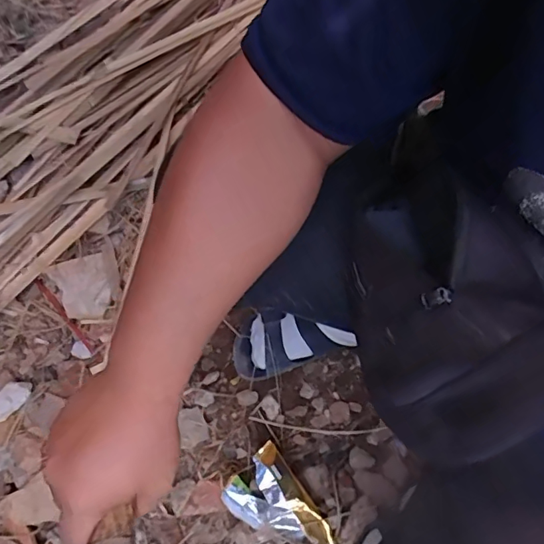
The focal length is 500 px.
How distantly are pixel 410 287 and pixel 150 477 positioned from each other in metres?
0.21

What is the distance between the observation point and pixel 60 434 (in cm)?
33.6

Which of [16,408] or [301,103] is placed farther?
[16,408]

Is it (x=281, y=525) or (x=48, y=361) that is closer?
(x=281, y=525)

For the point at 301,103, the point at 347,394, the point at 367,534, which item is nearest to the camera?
the point at 301,103

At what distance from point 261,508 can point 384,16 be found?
59.5 centimetres

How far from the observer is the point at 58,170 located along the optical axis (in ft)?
2.68

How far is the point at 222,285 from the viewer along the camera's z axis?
1.131 feet

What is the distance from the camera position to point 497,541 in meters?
0.34

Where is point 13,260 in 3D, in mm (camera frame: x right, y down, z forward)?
(-409, -17, 787)

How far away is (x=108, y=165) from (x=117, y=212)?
7.8 cm

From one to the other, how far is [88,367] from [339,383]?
14.82 inches

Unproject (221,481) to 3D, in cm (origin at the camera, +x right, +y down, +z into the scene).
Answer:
(-7.1, 29.5, 69.2)

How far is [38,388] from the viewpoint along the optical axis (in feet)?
2.35

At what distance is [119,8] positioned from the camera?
3.018ft

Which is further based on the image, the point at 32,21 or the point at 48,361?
the point at 32,21

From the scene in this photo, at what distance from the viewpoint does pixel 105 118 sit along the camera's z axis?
841mm

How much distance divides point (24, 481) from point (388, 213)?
0.61 meters

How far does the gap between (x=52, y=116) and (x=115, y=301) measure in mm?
318

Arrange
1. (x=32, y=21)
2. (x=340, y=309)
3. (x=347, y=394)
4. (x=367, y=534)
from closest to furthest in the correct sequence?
(x=340, y=309) → (x=367, y=534) → (x=347, y=394) → (x=32, y=21)

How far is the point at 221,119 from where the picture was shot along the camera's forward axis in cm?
31.6

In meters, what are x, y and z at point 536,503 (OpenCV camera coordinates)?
(0.183, 0.160, 0.342)

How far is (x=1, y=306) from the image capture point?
77.5 cm
